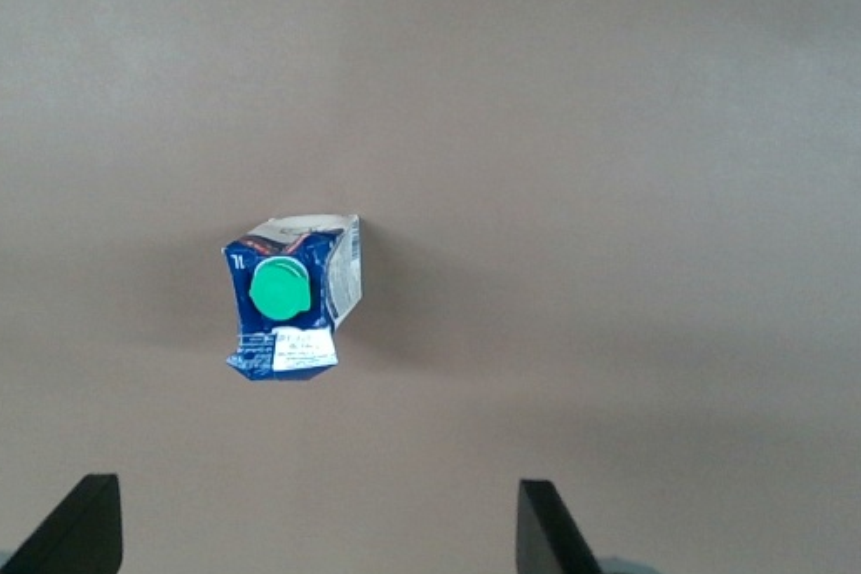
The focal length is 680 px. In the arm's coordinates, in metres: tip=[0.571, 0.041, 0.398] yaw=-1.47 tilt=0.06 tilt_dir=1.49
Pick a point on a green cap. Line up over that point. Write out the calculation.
Green cap: at (279, 290)
Going straight down, the gripper lands at: (380, 271)
Gap right in the picture ≈ -0.046 m
Gap up in the picture ≈ 0.018 m (measured parallel to the ground, though from here the point appears below the landing spot)
Picture right, in the arm's axes = (cos(yaw), sin(yaw)) = (cos(-1.47), sin(-1.47)) = (0.101, -0.995)
Picture up, in the arm's axes = (-sin(yaw), cos(yaw)) = (0.995, 0.101)
Move = gap right × picture right + gap up × picture up = -0.046 × (0.101, -0.995) + 0.018 × (0.995, 0.101) = (0.013, 0.048) m
Goal = tip + move = (0.571, 0.041) + (0.013, 0.048) = (0.584, 0.089) m
Distance to move = √(0.013² + 0.048²) = 0.050 m
Lined up before the move (within 0.02 m)? 0.050 ≥ 0.02, so no
